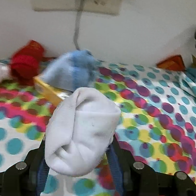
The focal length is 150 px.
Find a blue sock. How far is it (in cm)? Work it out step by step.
Pixel: (72, 70)
Edges: (42, 79), (96, 65)
Span in the image = √((96 - 42)² + (79 - 65)²) = 56 px
Real span ≈ 7.6 cm
Distance = focal length · real span / span in the image = 150 · 7.6 / 56 = 20.4 cm
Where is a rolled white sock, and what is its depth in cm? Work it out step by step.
Pixel: (81, 131)
Edges: (51, 116), (106, 148)
Span in the image = √((106 - 51)² + (148 - 116)²) = 64 px
Real span ≈ 4.1 cm
Distance = focal length · real span / span in the image = 150 · 4.1 / 64 = 9.6 cm
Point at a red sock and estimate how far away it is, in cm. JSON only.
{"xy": [28, 62], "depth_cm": 24.1}
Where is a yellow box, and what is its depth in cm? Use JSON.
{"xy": [51, 89], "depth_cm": 22.0}
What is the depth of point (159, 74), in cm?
32.8
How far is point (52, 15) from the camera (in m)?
0.264
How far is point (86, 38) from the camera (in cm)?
30.5
